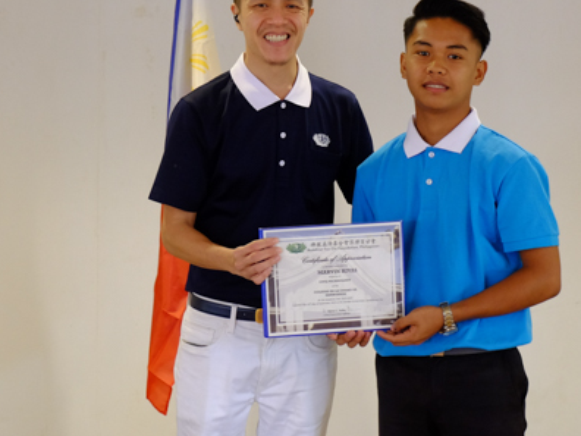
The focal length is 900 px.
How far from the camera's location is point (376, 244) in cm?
197

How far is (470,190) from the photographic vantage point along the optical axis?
6.48 ft

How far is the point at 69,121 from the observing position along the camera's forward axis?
4.20m

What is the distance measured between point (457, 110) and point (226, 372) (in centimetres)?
85

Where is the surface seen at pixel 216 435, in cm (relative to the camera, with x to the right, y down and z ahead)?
(-18, 54, 225)

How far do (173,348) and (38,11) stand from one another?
1.73 m

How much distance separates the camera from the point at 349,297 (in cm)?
200

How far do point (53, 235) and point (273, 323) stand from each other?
242 centimetres

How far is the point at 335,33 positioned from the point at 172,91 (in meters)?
1.05

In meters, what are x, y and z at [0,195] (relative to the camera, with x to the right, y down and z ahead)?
(-1.30, -0.10, 4.20)

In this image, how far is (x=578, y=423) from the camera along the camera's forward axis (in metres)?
4.21

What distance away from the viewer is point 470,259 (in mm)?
1987

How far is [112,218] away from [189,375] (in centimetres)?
205

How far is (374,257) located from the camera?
1971 millimetres

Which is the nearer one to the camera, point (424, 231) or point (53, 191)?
point (424, 231)

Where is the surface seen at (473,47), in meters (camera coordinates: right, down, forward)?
(0.42, -0.39, 2.04)

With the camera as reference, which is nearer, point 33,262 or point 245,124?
point 245,124

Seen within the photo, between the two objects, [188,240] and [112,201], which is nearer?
[188,240]

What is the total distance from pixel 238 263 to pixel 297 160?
0.37 metres

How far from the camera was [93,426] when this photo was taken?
13.9 ft

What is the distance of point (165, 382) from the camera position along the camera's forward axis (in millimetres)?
3522
